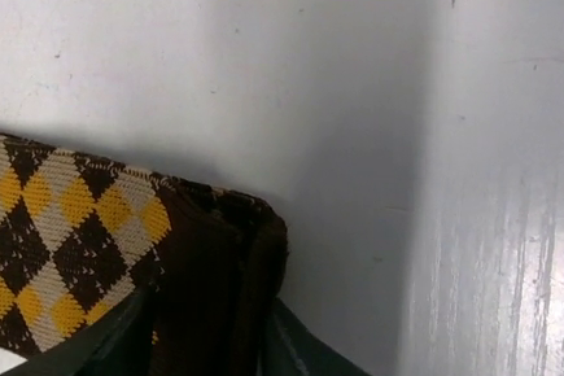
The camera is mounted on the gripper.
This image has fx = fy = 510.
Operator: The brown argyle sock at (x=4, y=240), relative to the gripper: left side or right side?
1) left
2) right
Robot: 1) left
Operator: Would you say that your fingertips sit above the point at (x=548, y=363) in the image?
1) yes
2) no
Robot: 1) yes
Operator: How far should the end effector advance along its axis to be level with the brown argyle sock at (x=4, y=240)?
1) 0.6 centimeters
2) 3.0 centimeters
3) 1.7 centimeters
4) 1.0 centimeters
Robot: 2) 3.0 centimeters
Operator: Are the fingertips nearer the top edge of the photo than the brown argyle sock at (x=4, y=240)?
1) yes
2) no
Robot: 2) no
